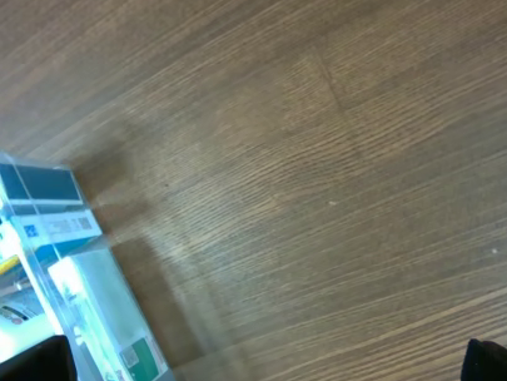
how far do I still have to push forward to be even with the container at <73, 277>
Tell me briefly. 7.2 inches forward.
Is the container at <73, 277> positioned to the left or right of the gripper in this frame? Tell me briefly. Confirmed: left.
